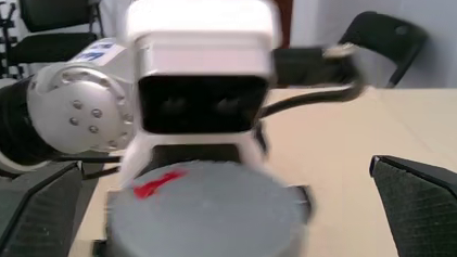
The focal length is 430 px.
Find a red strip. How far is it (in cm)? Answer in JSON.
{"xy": [149, 189], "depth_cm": 10.5}
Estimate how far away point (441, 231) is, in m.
0.075
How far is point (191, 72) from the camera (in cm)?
11.6
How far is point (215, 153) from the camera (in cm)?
15.0
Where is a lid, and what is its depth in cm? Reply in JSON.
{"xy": [204, 233], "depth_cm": 8.8}
